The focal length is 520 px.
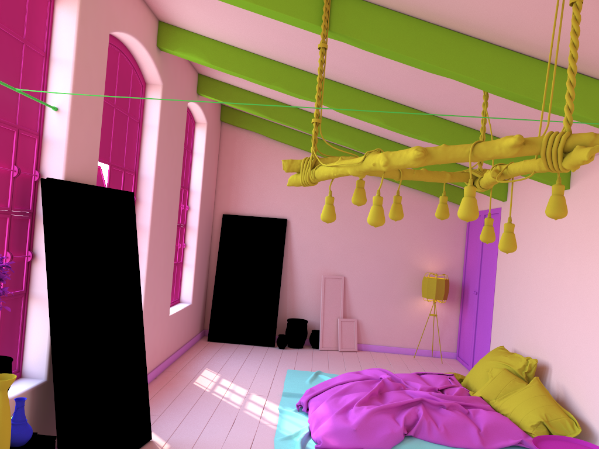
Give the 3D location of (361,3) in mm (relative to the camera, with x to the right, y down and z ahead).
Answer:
(419, -1538, 3519)

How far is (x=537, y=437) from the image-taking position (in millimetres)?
4254

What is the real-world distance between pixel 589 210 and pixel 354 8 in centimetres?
311

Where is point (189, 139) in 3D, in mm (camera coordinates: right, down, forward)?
(-1712, -1422, 8098)

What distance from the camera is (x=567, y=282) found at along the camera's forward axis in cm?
530

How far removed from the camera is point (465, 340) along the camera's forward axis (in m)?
8.67

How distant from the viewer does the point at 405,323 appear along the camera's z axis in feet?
29.9

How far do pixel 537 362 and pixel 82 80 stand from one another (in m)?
5.18

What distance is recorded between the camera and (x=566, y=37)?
10.1 ft

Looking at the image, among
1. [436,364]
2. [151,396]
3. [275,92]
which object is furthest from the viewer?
[436,364]

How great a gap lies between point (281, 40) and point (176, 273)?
14.2 ft

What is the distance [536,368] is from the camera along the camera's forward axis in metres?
5.55

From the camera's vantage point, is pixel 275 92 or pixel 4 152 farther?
pixel 275 92

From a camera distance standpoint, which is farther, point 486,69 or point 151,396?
point 151,396

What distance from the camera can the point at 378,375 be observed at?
592 centimetres

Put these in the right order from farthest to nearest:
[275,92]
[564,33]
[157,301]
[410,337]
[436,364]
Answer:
[410,337] > [436,364] > [275,92] > [157,301] > [564,33]

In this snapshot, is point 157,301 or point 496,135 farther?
point 157,301

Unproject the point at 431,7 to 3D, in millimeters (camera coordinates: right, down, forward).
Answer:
(842, -1420, 3298)

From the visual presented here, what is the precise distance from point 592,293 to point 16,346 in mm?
4899

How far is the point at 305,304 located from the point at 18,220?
238 inches

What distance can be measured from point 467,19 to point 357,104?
226 centimetres

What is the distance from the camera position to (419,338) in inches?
359

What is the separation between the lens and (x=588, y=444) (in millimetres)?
4209
